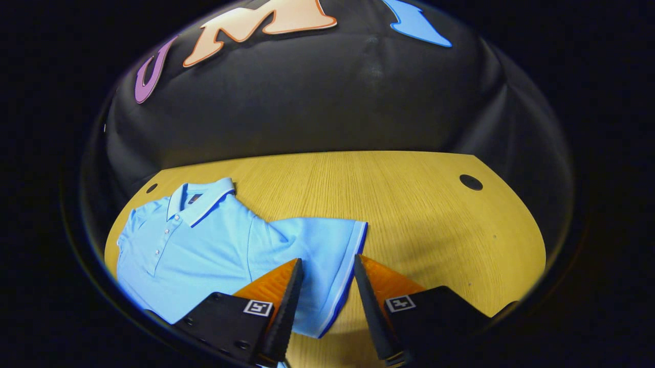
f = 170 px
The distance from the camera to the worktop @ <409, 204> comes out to 213 mm.
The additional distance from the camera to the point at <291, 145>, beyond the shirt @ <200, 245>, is 209 mm.
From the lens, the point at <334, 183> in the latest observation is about 265 mm away.
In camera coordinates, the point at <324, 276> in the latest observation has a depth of 133 mm.
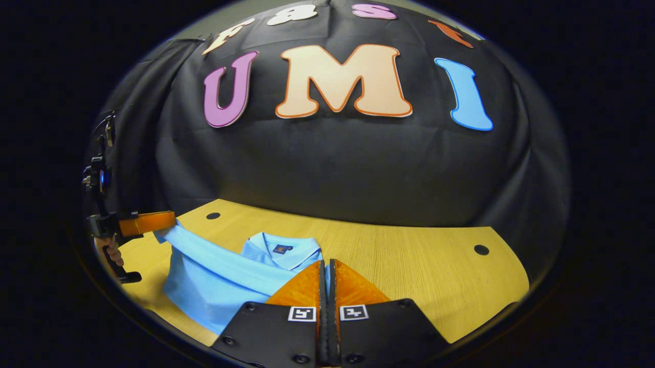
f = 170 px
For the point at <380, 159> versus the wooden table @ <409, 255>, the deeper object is the point at <380, 159>.
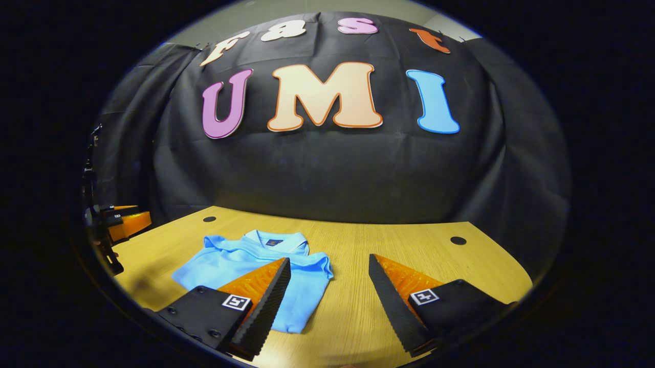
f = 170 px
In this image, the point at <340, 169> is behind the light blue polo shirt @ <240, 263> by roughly 212 mm.
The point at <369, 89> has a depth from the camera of 430 mm.
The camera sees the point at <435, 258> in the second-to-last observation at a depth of 299 mm.
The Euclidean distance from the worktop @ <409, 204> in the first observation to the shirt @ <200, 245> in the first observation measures 294 mm.
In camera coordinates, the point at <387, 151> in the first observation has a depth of 367 mm.
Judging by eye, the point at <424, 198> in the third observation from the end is 222 mm from the camera.
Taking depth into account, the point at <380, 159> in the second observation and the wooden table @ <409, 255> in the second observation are 279 mm apart.
